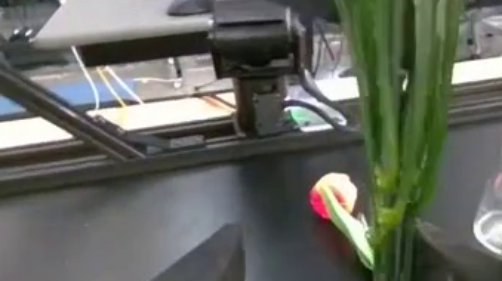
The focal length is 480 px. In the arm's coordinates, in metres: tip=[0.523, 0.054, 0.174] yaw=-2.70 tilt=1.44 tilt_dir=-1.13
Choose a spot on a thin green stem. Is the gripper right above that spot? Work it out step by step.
Thin green stem: at (391, 215)
Going straight down, the gripper lands: below the image
Offset right in the image: about 0.011 m
Offset up in the image: about -0.006 m (measured parallel to the ground, though from here the point appears above the landing spot)
Image right, in the arm's axes = (cos(yaw), sin(yaw)) = (cos(-2.70), sin(-2.70)) = (-0.904, -0.427)
Image up, in the arm's axes = (-sin(yaw), cos(yaw)) = (0.427, -0.904)
Move = offset right * image right + offset up * image up = 0.011 * (-0.904, -0.427) + (-0.006) * (0.427, -0.904) = (-0.013, 0.001) m
Target = tip + move = (0.523, 0.054) + (-0.013, 0.001) = (0.510, 0.055) m
Distance to move = sqrt((-0.013)^2 + 0.001^2) = 0.013 m
Lined up (within 0.02 m)? 0.013 < 0.02, so yes
